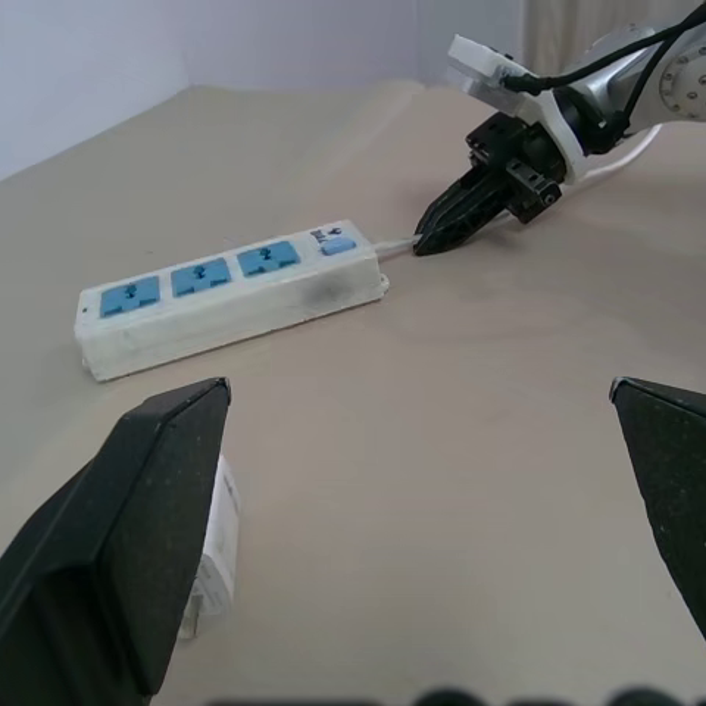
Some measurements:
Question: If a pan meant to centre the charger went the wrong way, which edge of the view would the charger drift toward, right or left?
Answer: left

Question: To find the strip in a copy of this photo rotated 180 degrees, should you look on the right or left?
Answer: right

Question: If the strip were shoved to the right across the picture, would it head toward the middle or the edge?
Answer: the middle

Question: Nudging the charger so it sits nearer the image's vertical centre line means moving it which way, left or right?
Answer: right

